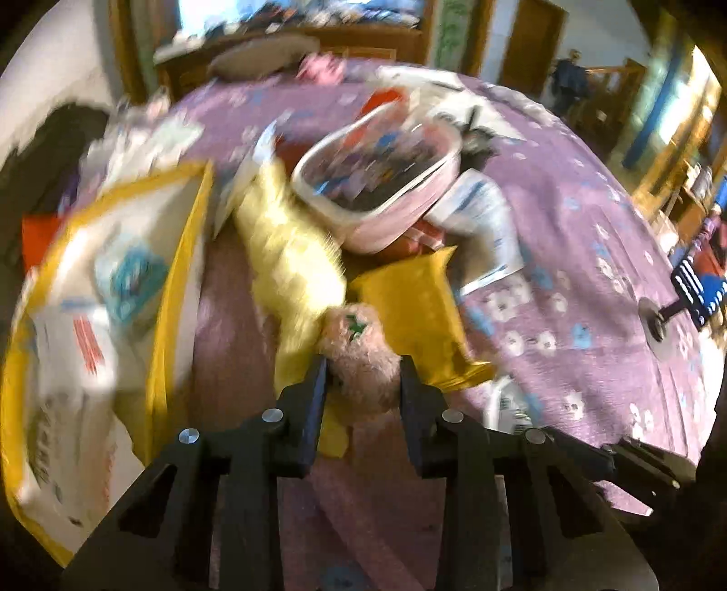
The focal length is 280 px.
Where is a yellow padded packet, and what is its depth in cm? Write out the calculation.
Pixel: (410, 294)
Edges: (401, 261), (444, 391)
Apparent span = √((444 - 401)² + (391 - 261)²) = 137 px
Physical span ≈ 7.2 cm
Distance from the camera = focal length · physical span / apparent span = 280 · 7.2 / 137 = 14.7 cm
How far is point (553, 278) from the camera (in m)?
0.192
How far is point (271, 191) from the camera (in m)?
0.151
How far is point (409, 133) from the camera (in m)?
0.150
